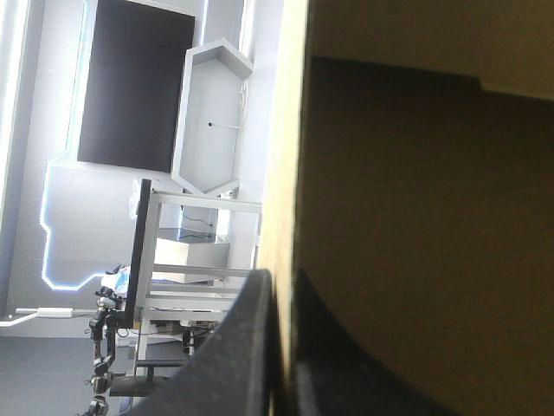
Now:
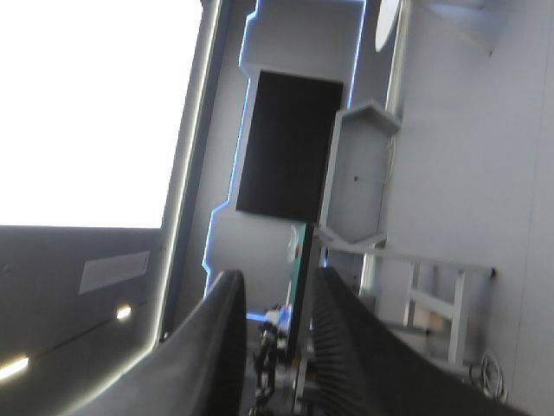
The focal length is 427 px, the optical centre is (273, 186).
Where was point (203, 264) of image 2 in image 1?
[42, 224]
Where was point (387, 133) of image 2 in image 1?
[240, 76]
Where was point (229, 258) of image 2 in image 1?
[73, 215]
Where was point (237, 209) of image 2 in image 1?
[79, 159]
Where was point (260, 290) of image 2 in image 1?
[110, 244]
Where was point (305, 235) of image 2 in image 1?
[141, 190]
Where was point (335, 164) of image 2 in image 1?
[188, 109]
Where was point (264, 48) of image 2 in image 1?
out of view
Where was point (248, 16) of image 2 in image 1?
out of view
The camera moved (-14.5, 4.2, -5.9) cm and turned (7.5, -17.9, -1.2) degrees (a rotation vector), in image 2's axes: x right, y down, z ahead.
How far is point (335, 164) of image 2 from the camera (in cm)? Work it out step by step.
Same point in image 1: (188, 109)
Lens distortion: small
Without the rotation = (188, 109) rotated by (-7.5, 17.9, 1.2) degrees = (324, 166)
Shift in x = 324 - 335 = -11 px
Pixels from centre = 324 - 273 = 51 px
Depth = (focal length * move right - pixels from centre * move ahead) / shift = (427 * (-14.5) - 51 * (-5.9)) / (-11) = (-6191.5 - (-300.9)) / (-11) = -5890.6 / (-11) = 535.5 cm
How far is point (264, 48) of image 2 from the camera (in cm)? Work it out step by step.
Same point in image 1: out of view, so can't triangulate
Estimated depth ≈ 586.6 cm
